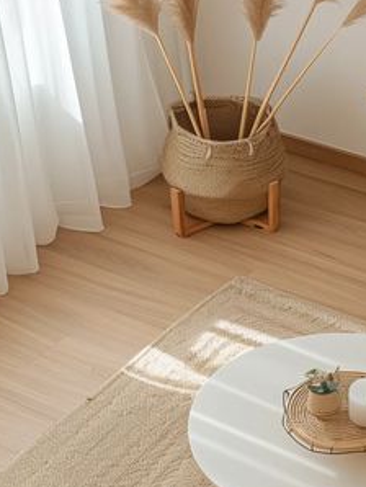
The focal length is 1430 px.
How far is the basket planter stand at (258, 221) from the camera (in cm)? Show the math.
Endpoints: (170, 214), (281, 206)
Actual size ≈ 35.8 cm
Size in pixels = √((281 - 170)² + (214 - 206)²) = 111 px
Distance from the camera = focal length × actual size / size in pixels = 1430 × 35.8 / 111 = 461.2 cm
